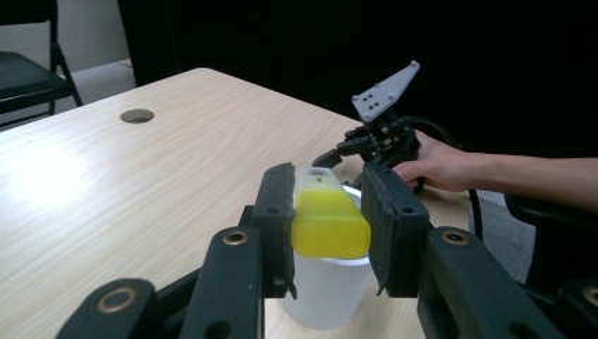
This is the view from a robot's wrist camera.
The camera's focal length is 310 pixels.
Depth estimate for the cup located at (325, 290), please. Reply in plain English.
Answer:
Looks like 0.23 m.
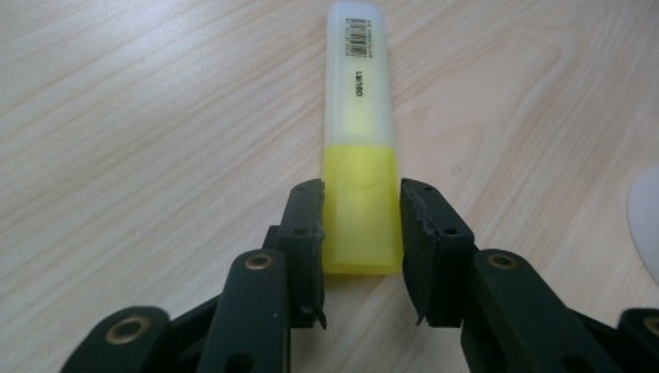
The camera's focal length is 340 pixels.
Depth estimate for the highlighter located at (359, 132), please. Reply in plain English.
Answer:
Looks like 0.10 m.
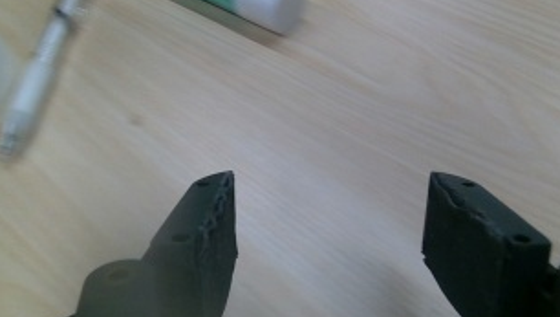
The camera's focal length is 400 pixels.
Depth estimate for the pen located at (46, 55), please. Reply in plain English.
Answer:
Looks like 0.21 m.
